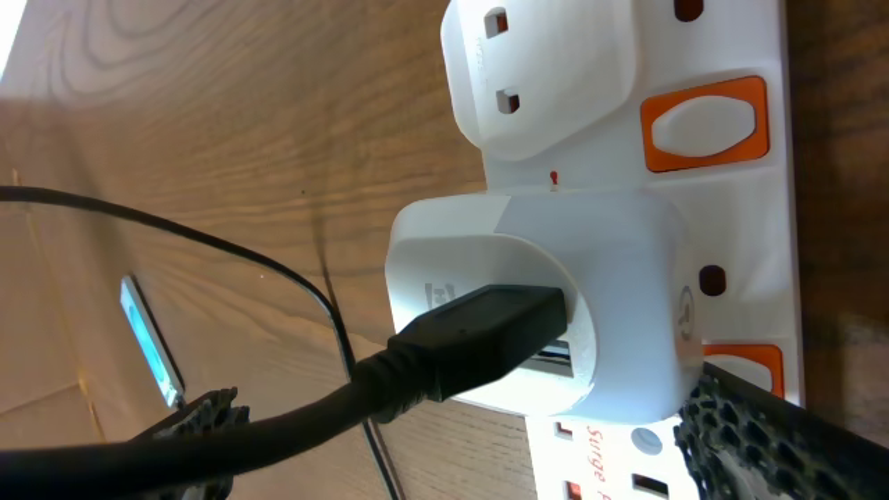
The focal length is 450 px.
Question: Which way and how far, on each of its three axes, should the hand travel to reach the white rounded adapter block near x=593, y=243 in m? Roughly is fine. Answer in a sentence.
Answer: It's 0.03 m to the right, 0.04 m up and 0.00 m back.

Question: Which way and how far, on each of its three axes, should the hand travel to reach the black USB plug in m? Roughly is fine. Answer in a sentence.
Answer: It's 0.00 m to the right, 0.03 m up and 0.02 m back.

